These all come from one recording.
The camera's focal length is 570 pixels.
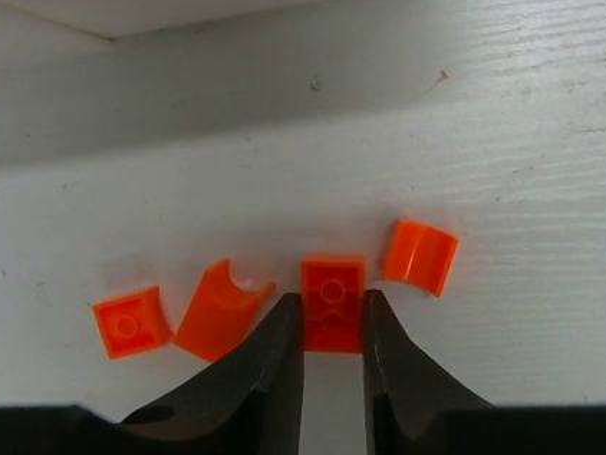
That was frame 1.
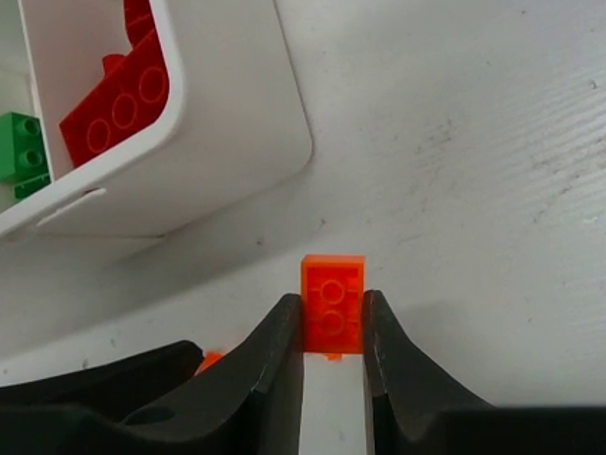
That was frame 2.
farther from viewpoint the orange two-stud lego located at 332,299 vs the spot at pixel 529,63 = spot at pixel 529,63
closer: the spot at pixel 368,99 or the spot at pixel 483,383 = spot at pixel 483,383
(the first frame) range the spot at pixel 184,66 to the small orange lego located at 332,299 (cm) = 7.3
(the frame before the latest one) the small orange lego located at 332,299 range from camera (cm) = 14.4
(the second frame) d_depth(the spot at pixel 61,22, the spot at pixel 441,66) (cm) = 3.7
